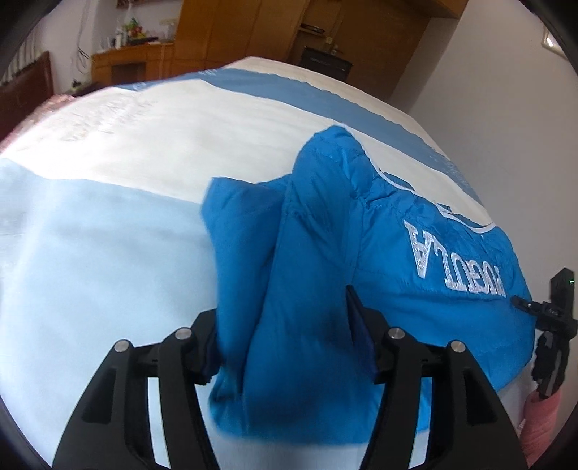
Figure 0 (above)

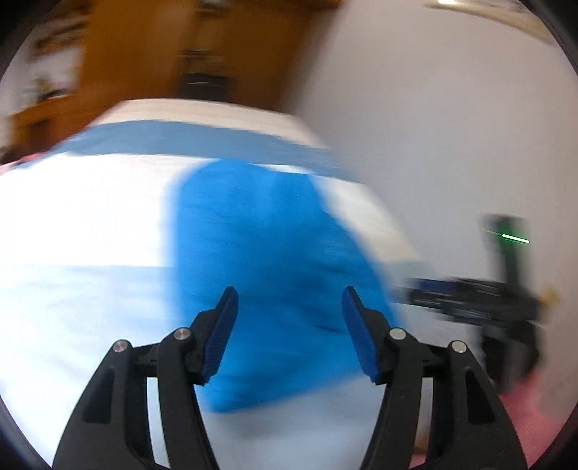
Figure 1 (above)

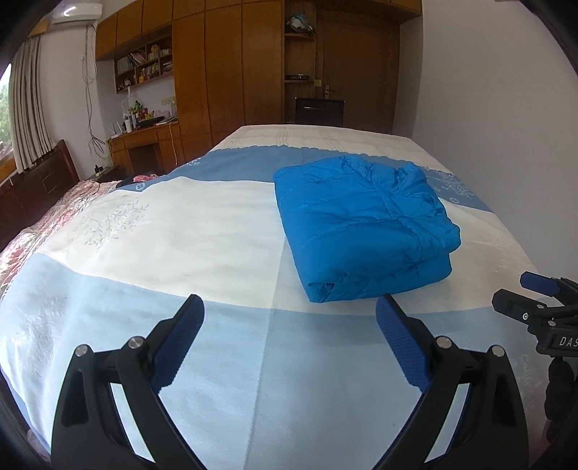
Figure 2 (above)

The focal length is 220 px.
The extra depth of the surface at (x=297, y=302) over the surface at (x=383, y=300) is 15.9 centimeters.
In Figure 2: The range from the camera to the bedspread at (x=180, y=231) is 36.5 centimeters.
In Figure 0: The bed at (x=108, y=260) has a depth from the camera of 12.9 centimeters.
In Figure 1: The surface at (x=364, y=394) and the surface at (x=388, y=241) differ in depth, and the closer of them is the surface at (x=364, y=394).
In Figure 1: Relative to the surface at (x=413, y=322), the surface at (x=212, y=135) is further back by 29.4 centimeters.
